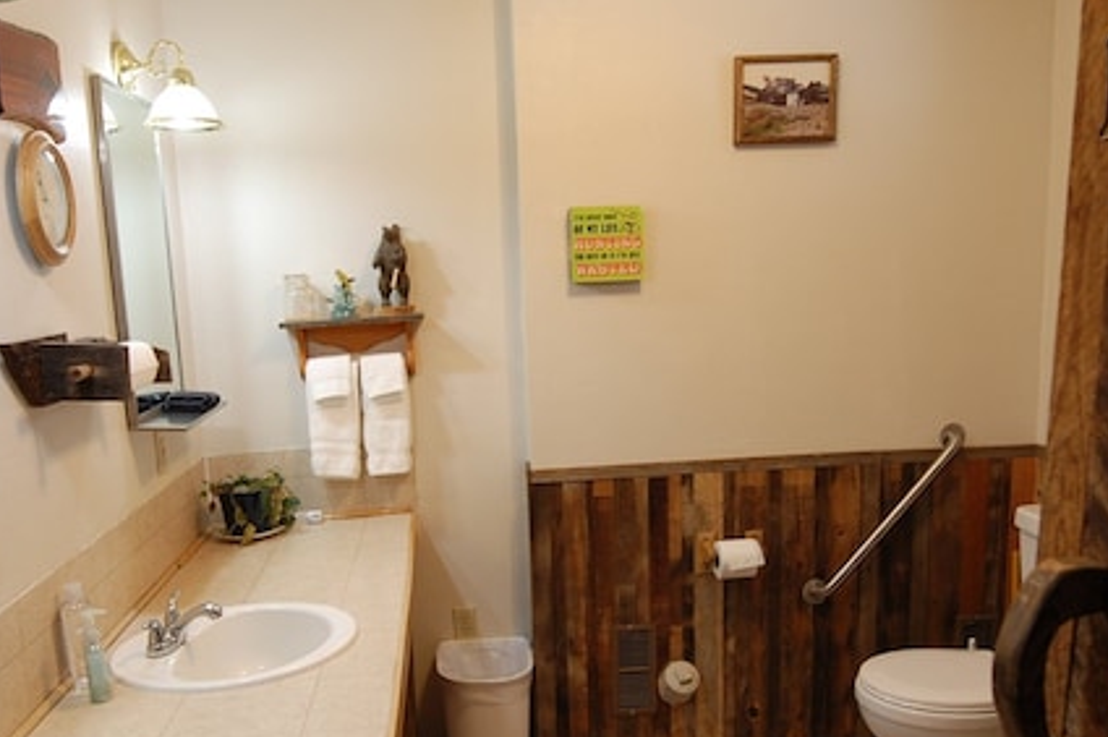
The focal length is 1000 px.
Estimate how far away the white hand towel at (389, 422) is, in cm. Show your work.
Edge pixels: (383, 352), (390, 476)
Actual span ≈ 37.1 cm
Apparent span = √((390 - 383)² + (476 - 352)²) = 124 px
Distance from the camera = focal length · actual span / apparent span = 1000 · 37.1 / 124 = 299.2 cm
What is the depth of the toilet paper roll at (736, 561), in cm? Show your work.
Edge pixels: (713, 559), (765, 559)
Actual span ≈ 15.5 cm
Apparent span = 765 - 713 = 52 px
Distance from the camera = focal length · actual span / apparent span = 1000 · 15.5 / 52 = 298.1 cm
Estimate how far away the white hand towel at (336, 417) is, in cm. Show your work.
Edge pixels: (329, 355), (338, 479)
Actual span ≈ 37.5 cm
Apparent span = √((338 - 329)² + (479 - 355)²) = 124 px
Distance from the camera = focal length · actual span / apparent span = 1000 · 37.5 / 124 = 302.4 cm
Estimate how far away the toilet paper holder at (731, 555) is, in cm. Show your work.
Edge pixels: (704, 558), (765, 558)
Actual span ≈ 18.6 cm
Apparent span = 765 - 704 = 61 px
Distance from the camera = focal length · actual span / apparent span = 1000 · 18.6 / 61 = 304.9 cm
